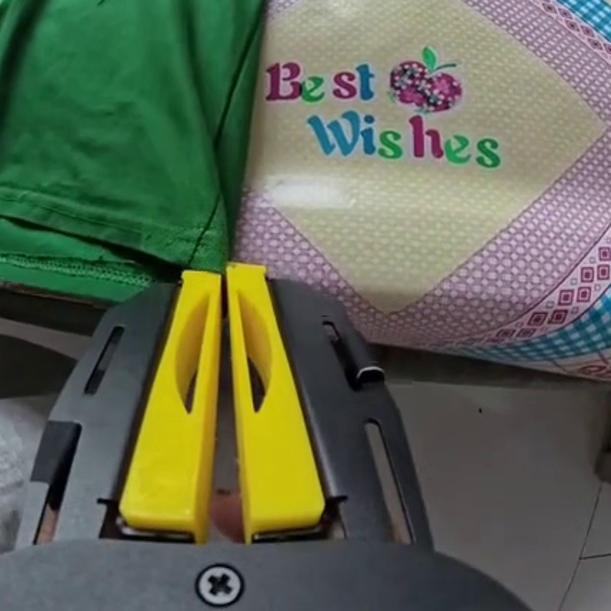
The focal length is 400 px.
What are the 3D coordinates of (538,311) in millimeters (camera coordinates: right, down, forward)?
(136, 5, 215)

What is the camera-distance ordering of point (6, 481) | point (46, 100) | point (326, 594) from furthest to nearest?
point (46, 100) > point (6, 481) > point (326, 594)

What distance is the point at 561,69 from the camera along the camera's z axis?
220mm

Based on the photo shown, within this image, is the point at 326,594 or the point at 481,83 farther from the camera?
the point at 481,83

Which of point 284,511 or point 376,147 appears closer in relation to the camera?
point 284,511

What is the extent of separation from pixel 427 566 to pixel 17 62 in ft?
1.403

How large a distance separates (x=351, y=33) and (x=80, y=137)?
0.208 meters

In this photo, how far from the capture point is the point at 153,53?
0.238m

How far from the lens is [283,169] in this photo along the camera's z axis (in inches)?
9.50

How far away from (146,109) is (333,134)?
129mm

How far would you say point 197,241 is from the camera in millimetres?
226

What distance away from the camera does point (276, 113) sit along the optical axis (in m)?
0.244

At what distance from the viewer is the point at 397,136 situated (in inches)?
9.30

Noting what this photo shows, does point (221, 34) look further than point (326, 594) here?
Yes

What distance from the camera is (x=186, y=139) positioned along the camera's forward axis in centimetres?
23.2

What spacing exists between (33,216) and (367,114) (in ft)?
0.801

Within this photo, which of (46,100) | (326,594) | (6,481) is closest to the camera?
(326,594)

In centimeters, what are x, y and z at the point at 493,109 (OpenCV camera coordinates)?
(12.5, -12.1, 22.7)

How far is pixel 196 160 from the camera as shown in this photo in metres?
0.230

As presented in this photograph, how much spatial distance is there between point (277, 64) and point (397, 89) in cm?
8.2

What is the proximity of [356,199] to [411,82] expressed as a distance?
89mm

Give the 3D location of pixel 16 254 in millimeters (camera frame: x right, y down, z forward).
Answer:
(-214, -36, 244)

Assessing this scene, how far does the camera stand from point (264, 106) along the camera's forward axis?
244mm
